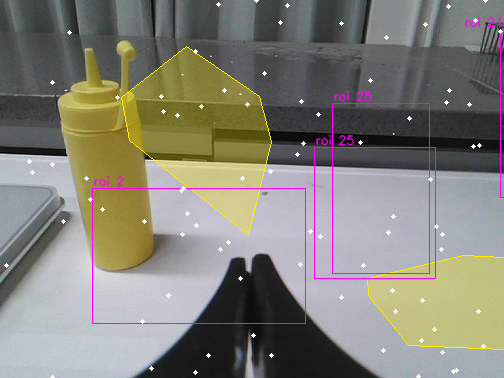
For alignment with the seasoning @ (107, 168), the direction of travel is left.
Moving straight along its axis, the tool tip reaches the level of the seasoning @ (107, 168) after 20.5 cm.
